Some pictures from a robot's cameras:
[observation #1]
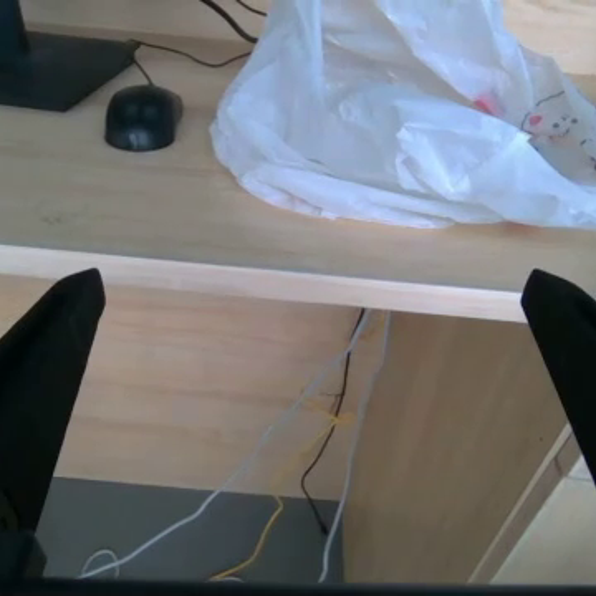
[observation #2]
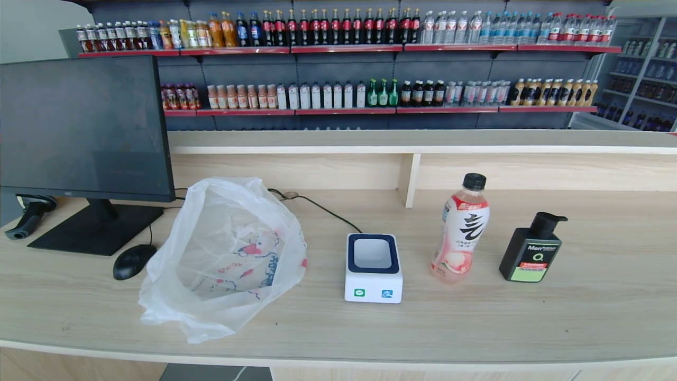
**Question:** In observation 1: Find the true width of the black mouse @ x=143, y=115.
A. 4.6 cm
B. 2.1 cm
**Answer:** A

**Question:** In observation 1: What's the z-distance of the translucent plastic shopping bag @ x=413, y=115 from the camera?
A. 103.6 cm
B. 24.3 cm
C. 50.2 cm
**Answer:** B

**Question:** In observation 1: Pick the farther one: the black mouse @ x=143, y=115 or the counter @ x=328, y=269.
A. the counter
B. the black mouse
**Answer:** B

